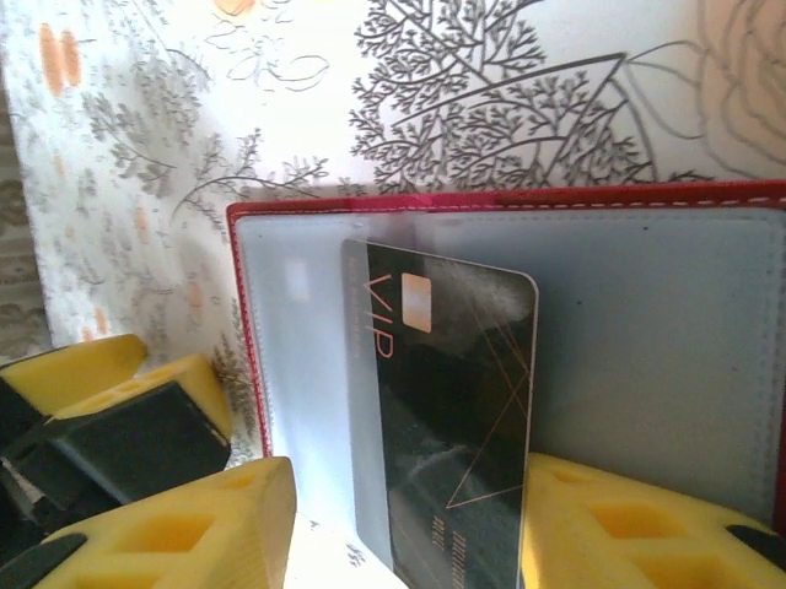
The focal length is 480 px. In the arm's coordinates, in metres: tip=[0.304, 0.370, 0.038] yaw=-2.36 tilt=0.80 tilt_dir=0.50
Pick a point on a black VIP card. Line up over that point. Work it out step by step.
Black VIP card: at (455, 393)
Where the gripper would land: (442, 452)
Gap right in the image ≈ 0.004 m
Gap up in the image ≈ 0.016 m
Image right, in the arm's axes = (cos(yaw), sin(yaw)) = (cos(-2.36), sin(-2.36)) = (-0.710, -0.704)
Image up, in the arm's axes = (-sin(yaw), cos(yaw)) = (0.704, -0.710)
Move = gap right · image right + gap up · image up = 0.004 · (-0.710, -0.704) + 0.016 · (0.704, -0.710) = (0.008, -0.014) m
Target = tip + move = (0.304, 0.370) + (0.008, -0.014) = (0.312, 0.356) m
Distance to move = √(0.008² + (-0.014)²) = 0.016 m
Lined up before the move (within 0.02 m)? 0.016 < 0.02, so yes
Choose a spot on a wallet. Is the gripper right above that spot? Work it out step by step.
Wallet: at (663, 319)
Where the gripper would land: (442, 452)
Gap right in the image ≈ 0.038 m
Gap up in the image ≈ 0.036 m
Image right, in the arm's axes = (cos(yaw), sin(yaw)) = (cos(-2.36), sin(-2.36)) = (-0.710, -0.704)
Image up, in the arm's axes = (-sin(yaw), cos(yaw)) = (0.704, -0.710)
Move = gap right · image right + gap up · image up = 0.038 · (-0.710, -0.704) + 0.036 · (0.704, -0.710) = (-0.002, -0.052) m
Target = tip + move = (0.304, 0.370) + (-0.002, -0.052) = (0.302, 0.318) m
Distance to move = √((-0.002)² + (-0.052)²) = 0.052 m
Lined up (within 0.02 m)? 0.052 ≥ 0.02, so no
